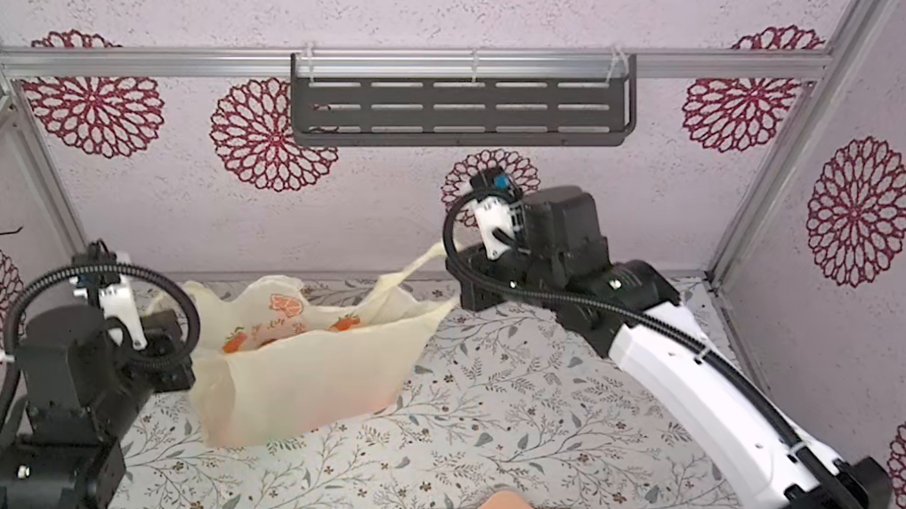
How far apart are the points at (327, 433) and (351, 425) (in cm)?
4.2
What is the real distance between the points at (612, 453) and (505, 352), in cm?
23.9
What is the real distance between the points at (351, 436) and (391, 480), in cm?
9.6
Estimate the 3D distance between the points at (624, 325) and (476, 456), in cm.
49.2
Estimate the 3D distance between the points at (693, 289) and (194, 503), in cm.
95.1
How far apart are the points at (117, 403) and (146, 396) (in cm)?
4.3
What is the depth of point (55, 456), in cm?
48.4
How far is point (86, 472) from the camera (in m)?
0.476
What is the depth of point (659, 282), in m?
0.580
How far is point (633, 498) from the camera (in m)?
0.961
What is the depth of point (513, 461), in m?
1.001
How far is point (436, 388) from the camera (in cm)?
108.1
